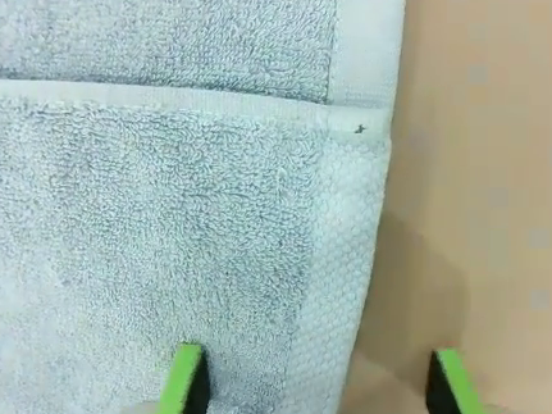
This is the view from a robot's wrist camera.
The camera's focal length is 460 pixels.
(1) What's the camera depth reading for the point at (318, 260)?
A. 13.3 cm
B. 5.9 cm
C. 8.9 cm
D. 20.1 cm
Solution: A
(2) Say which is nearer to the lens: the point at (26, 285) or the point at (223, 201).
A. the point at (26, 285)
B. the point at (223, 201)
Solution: B
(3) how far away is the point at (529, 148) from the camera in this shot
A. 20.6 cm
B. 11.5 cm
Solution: B
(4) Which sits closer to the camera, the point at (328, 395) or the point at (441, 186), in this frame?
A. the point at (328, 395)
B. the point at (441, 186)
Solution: B
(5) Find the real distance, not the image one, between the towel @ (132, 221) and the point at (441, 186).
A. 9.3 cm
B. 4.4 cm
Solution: A
